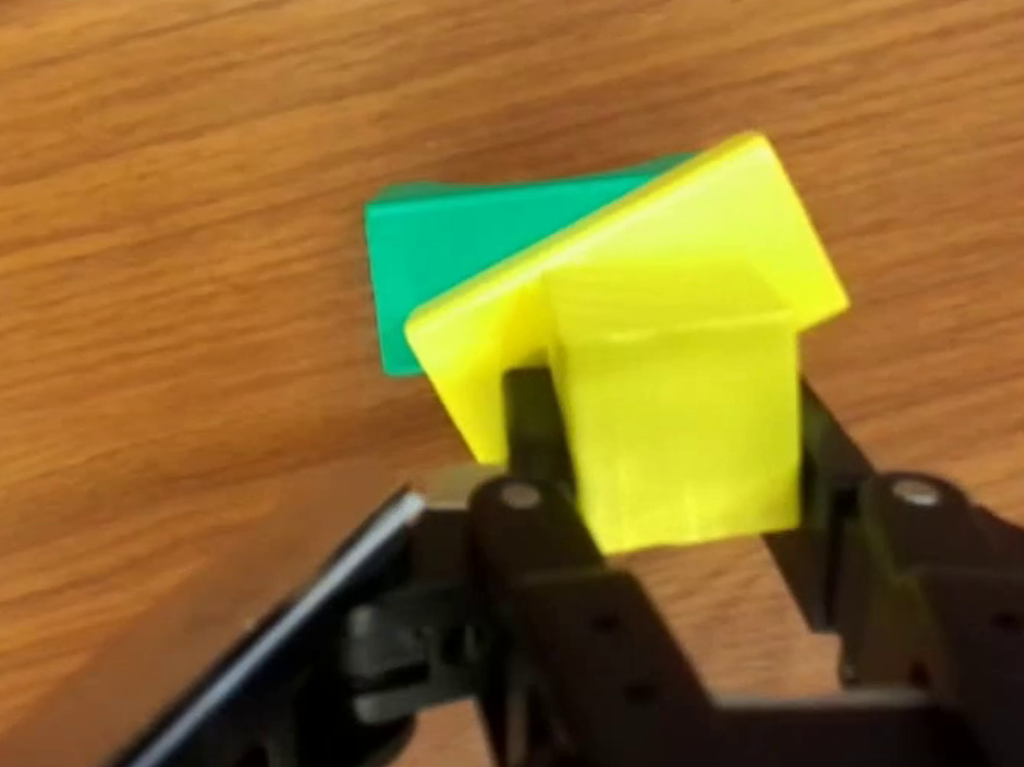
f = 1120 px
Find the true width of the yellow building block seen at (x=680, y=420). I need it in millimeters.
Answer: 30 millimeters
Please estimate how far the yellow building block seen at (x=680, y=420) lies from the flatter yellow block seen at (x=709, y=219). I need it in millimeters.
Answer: 34 millimeters
